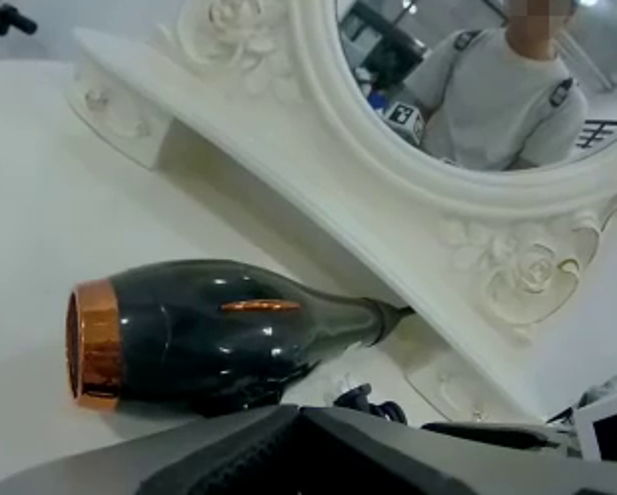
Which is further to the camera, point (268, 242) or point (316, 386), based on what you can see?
point (268, 242)

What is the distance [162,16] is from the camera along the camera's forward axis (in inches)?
13.35

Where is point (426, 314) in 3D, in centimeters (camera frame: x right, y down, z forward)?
(11.6, 6.5, 28.1)

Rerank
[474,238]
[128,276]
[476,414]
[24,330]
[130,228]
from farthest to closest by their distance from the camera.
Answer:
[474,238] → [476,414] → [130,228] → [24,330] → [128,276]

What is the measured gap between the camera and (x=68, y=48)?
1.329 feet

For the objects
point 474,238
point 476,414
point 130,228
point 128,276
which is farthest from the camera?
point 474,238

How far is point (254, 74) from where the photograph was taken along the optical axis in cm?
34.7

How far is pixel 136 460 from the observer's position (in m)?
0.058

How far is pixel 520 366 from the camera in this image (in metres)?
0.368

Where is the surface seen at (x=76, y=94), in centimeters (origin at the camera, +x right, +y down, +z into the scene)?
(-26.5, -18.1, 27.5)

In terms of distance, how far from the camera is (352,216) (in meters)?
0.334

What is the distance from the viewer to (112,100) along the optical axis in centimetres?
27.2

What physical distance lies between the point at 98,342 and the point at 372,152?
32.7 centimetres

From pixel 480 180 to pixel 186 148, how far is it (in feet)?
1.127

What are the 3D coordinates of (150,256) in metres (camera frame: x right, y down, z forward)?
(-0.136, 0.007, 0.241)

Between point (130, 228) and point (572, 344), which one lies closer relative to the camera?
point (130, 228)

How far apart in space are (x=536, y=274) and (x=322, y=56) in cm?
37.5

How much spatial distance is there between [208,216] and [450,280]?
318 millimetres

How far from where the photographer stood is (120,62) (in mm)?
255

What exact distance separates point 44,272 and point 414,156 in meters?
0.368

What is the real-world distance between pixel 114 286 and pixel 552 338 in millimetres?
538

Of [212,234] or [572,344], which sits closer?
[212,234]

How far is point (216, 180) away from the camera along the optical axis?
1.253 ft
